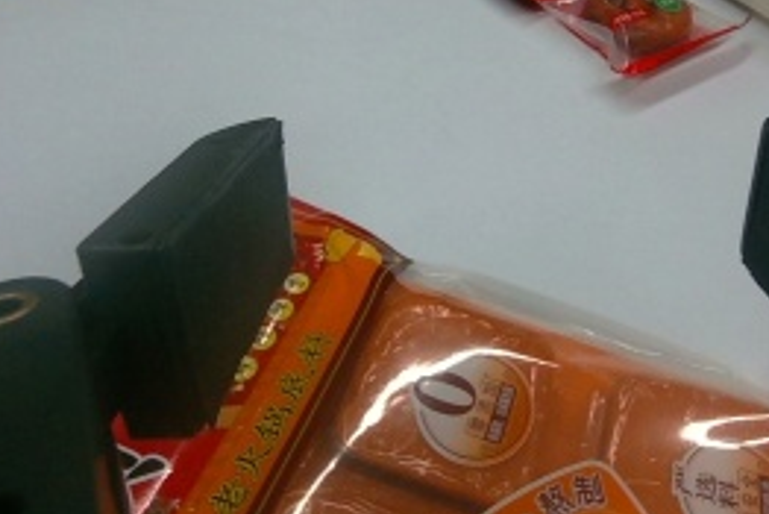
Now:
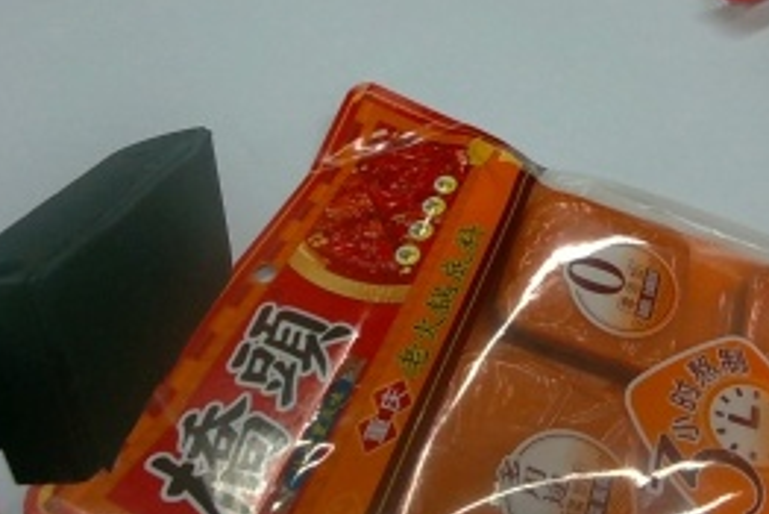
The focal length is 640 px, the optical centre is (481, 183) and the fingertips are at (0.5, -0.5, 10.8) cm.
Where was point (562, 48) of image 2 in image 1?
[444, 125]
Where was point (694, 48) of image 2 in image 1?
[585, 124]
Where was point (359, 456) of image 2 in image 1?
out of view
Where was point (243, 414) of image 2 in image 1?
out of view
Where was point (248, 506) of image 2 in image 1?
out of view
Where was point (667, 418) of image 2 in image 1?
out of view
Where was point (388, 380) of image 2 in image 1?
out of view
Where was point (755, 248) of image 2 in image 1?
[629, 349]
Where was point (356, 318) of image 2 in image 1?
[172, 449]
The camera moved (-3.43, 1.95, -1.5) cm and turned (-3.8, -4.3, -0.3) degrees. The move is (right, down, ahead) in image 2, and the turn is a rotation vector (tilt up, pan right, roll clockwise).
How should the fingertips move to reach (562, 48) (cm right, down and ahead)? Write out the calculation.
Match in image 1: (444, 125)
Lens distortion: small
Corrected for the turn = (444, 125) rotated by (3.8, 4.3, 0.3) degrees = (492, 82)
Shift in x = 492 - 562 = -70 px
Pixels from centre = 492 - 481 = 11 px
Depth = (focal length · move right - pixels from centre · move ahead) / shift = (640 · (-3.43) - 11 · (-1.5)) / (-70) = (-2195.2 - (-16.5)) / (-70) = -2178.7 / (-70) = 31.1 cm
Right of the camera = (x - centre x) · depth / focal length = (562 - 481) · 31.1 / 640 = 3.9 cm
Down from the camera = (y - centre y) · depth / focal length = (48 - 183) · 31.1 / 640 = -6.6 cm
From the fingertips = (right, down, depth) - fingertips = (3.9, -6.6, 31.1) - (0.5, -0.5, 10.8) = (3.4, -6.1, 20.3) cm
Between the fingers? no
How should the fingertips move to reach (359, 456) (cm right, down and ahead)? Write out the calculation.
Match in image 1: out of view, so can't triangulate
Depth by eye ≈ 17.5 cm
Right of the camera = (x - centre x) · depth / focal length = (359 - 481) · 17.5 / 640 = -3.3 cm
Down from the camera = (y - centre y) · depth / focal length = (456 - 183) · 17.5 / 640 = 7.5 cm
From the fingertips = (right, down, depth) - fingertips = (-3.3, 7.5, 17.5) - (0.5, -0.5, 10.8) = (-3.8, 8.0, 6.7) cm
Between the fingers? no
